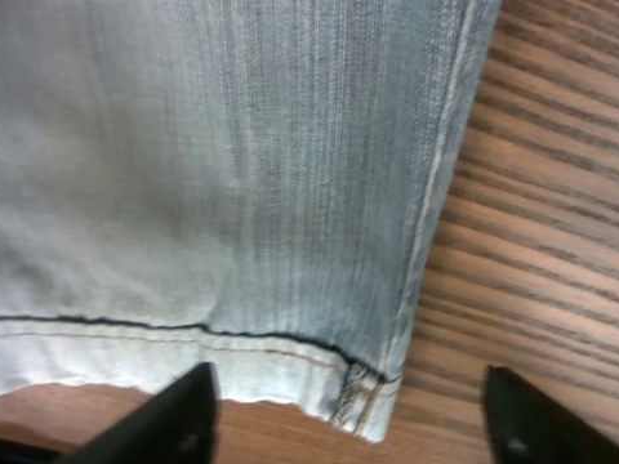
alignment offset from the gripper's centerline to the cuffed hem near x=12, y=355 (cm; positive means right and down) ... [-12.9, 3.5]
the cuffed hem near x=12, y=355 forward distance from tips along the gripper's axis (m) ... 0.048
